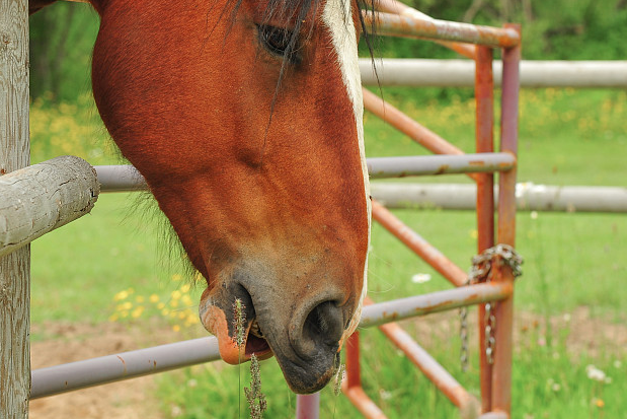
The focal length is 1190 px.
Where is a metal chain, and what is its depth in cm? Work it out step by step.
Position in the image: (480, 277)
Endpoints: (465, 371), (500, 245)
Size in pixels = sqrt((500 - 465)^2 + (371 - 245)^2) = 131 px
Actual size ≈ 31.2 cm
Distance from the camera = focal length * actual size / size in pixels = 1190 * 31.2 / 131 = 283.4 cm
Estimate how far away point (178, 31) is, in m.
1.88
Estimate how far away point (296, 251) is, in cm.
181.5
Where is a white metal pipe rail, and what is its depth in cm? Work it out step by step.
Position in the image: (209, 344)
Endpoints: (30, 385), (508, 287)
Size in pixels = sqrt((508 - 30)^2 + (385 - 287)^2) = 488 px
Actual size ≈ 84.5 cm
Distance from the camera = focal length * actual size / size in pixels = 1190 * 84.5 / 488 = 206.1 cm
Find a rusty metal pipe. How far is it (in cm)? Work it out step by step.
Position in the image: (506, 223)
Endpoints: (500, 409), (513, 25)
Size in pixels = sqrt((513 - 500)^2 + (409 - 25)^2) = 384 px
Actual size ≈ 92.0 cm
Distance from the camera = focal length * actual size / size in pixels = 1190 * 92.0 / 384 = 285.1 cm
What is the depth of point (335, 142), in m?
1.85
